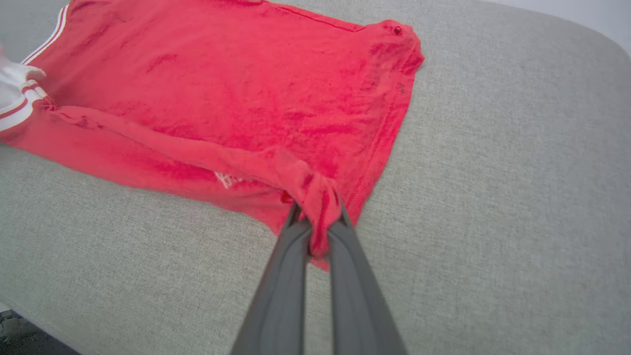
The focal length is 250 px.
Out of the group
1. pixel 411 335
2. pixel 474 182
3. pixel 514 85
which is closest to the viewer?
pixel 411 335

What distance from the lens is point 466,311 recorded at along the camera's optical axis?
164 mm

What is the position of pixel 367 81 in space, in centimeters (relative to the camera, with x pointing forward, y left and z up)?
(22.4, -4.8, 8.9)

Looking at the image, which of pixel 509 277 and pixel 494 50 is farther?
pixel 494 50

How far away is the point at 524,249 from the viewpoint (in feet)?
0.58

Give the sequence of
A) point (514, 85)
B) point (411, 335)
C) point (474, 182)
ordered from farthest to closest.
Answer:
1. point (514, 85)
2. point (474, 182)
3. point (411, 335)

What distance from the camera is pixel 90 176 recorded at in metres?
0.21

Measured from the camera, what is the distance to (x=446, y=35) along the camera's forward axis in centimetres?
26.3

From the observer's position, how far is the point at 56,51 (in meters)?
0.27

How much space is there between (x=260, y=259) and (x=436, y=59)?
0.833ft

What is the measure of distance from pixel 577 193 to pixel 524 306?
10.8 centimetres

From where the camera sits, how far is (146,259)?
186 millimetres

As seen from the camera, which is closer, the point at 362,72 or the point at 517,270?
the point at 517,270

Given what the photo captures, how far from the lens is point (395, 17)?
0.917 feet

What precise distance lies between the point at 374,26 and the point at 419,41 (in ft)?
0.15

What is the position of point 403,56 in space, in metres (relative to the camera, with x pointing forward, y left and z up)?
(0.234, -0.085, 0.117)

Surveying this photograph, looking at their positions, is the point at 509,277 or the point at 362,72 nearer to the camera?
the point at 509,277

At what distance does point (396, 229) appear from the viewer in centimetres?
18.3

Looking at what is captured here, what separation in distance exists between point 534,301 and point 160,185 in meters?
0.29

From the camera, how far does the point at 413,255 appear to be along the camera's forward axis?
0.580ft

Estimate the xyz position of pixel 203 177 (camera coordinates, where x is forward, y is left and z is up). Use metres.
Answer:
(0.191, 0.088, 0.000)

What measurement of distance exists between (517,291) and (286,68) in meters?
0.26

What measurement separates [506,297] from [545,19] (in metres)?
0.35
